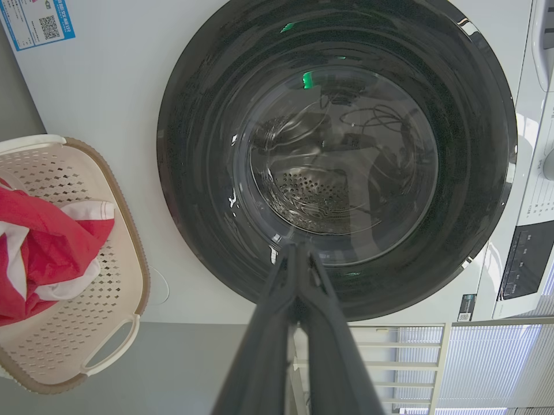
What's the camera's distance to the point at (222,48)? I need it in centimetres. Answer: About 30.4 cm.
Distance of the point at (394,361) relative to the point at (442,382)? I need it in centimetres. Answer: Roughly 45.1 cm in a straight line.
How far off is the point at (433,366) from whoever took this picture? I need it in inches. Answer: The depth is 60.4 in.
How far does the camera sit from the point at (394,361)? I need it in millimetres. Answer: Somewhere near 1593 mm.
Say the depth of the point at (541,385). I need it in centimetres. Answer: It's roughly 162.1 cm from the lens.
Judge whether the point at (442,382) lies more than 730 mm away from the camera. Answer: Yes.
